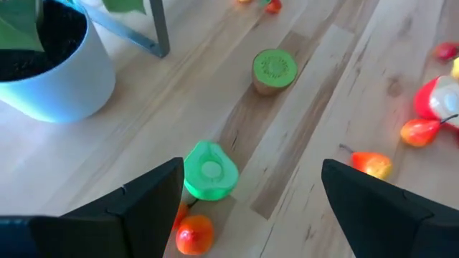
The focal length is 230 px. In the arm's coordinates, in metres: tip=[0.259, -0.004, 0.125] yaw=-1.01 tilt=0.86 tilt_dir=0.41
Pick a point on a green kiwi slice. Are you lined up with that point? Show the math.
Green kiwi slice: at (275, 67)
Where the gripper would land if it went straight down: (221, 212)
Offset right in the image: about 0.048 m
Offset up in the image: about 0.137 m
Image right, in the arm's axes = (cos(yaw), sin(yaw)) = (cos(-1.01), sin(-1.01)) = (0.532, -0.847)
Image up, in the arm's axes = (-sin(yaw), cos(yaw)) = (0.847, 0.532)
Move = offset right * image right + offset up * image up = 0.048 * (0.532, -0.847) + 0.137 * (0.847, 0.532) = (0.142, 0.032) m
Goal = tip + move = (0.259, -0.004) + (0.142, 0.032) = (0.401, 0.028) m
Length of the move = sqrt(0.142^2 + 0.032^2) = 0.146 m
Lined up (within 0.02 m)? 0.146 >= 0.02, so no
